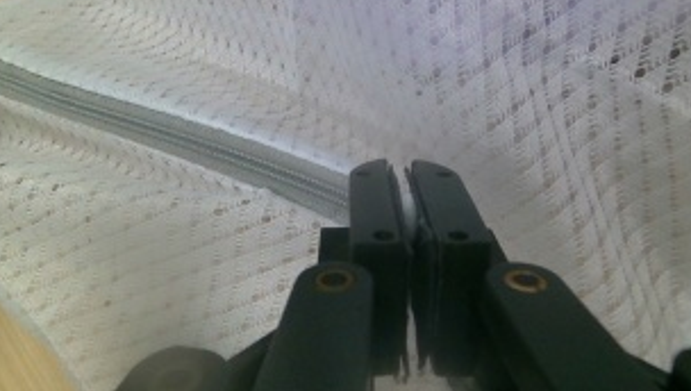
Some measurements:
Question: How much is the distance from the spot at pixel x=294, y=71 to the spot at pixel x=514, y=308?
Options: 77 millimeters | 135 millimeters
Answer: 135 millimeters

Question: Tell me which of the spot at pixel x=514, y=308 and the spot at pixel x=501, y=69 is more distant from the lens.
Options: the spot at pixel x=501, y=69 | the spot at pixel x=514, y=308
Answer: the spot at pixel x=501, y=69

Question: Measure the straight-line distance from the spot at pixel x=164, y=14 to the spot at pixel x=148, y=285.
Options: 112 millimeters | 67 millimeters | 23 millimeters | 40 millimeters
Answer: 112 millimeters

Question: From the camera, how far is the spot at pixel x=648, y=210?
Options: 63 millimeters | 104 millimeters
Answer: 104 millimeters

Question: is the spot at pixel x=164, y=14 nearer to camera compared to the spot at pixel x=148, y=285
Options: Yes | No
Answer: No

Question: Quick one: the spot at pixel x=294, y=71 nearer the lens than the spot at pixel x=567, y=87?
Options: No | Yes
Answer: No

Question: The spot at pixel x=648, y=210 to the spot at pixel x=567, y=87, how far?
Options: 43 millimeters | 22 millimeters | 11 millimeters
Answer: 43 millimeters

